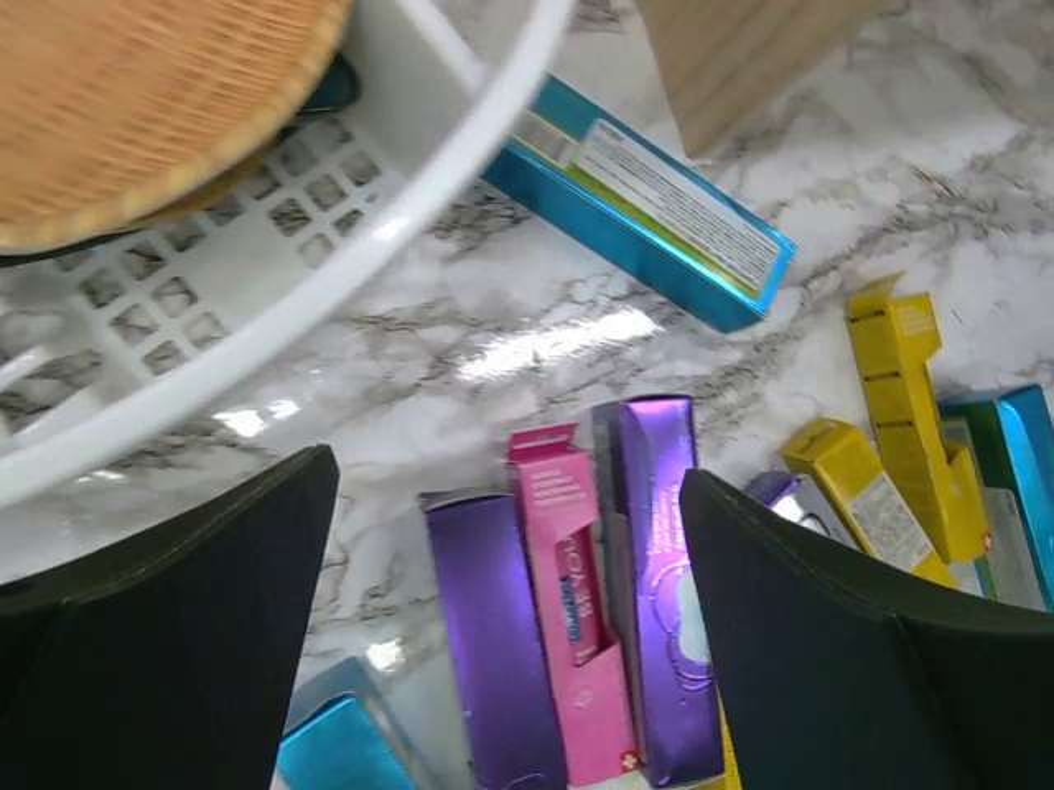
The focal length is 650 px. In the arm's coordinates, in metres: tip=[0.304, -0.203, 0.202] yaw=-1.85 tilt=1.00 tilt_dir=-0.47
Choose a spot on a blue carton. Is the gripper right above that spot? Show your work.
Blue carton: at (577, 165)
Spot straight below the gripper: (416, 475)
Gap right in the image ≈ 0.072 m
Gap up in the image ≈ 0.155 m
Image right, in the arm's axes = (cos(yaw), sin(yaw)) = (cos(-1.85), sin(-1.85)) = (-0.276, -0.961)
Image up, in the arm's axes = (-sin(yaw), cos(yaw)) = (0.961, -0.276)
Move = gap right * image right + gap up * image up = 0.072 * (-0.276, -0.961) + 0.155 * (0.961, -0.276) = (0.129, -0.112) m
Target = tip + move = (0.304, -0.203) + (0.129, -0.112) = (0.433, -0.315) m
Length of the move = sqrt(0.129^2 + (-0.112)^2) = 0.171 m
Lined up (within 0.02 m)? 0.171 >= 0.02, so no
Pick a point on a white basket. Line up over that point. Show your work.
White basket: at (140, 325)
Spot straight below the gripper: (416, 475)
Gap right in the image ≈ -0.128 m
Gap up in the image ≈ 0.070 m
Image right, in the arm's axes = (cos(yaw), sin(yaw)) = (cos(-1.85), sin(-1.85)) = (-0.276, -0.961)
Image up, in the arm's axes = (-sin(yaw), cos(yaw)) = (0.961, -0.276)
Move = gap right * image right + gap up * image up = -0.128 * (-0.276, -0.961) + 0.070 * (0.961, -0.276) = (0.103, 0.104) m
Target = tip + move = (0.304, -0.203) + (0.103, 0.104) = (0.407, -0.099) m
Length of the move = sqrt(0.103^2 + 0.104^2) = 0.146 m
Lined up to begin with (within 0.02 m)? 0.146 >= 0.02, so no
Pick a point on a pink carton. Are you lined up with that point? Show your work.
Pink carton: at (550, 469)
Spot straight below the gripper: (416, 475)
Gap right in the image ≈ 0.062 m
Gap up in the image ≈ 0.003 m
Image right, in the arm's axes = (cos(yaw), sin(yaw)) = (cos(-1.85), sin(-1.85)) = (-0.276, -0.961)
Image up, in the arm's axes = (-sin(yaw), cos(yaw)) = (0.961, -0.276)
Move = gap right * image right + gap up * image up = 0.062 * (-0.276, -0.961) + 0.003 * (0.961, -0.276) = (-0.014, -0.060) m
Target = tip + move = (0.304, -0.203) + (-0.014, -0.060) = (0.290, -0.263) m
Length of the move = sqrt((-0.014)^2 + (-0.060)^2) = 0.062 m
Lined up (within 0.02 m)? 0.062 >= 0.02, so no
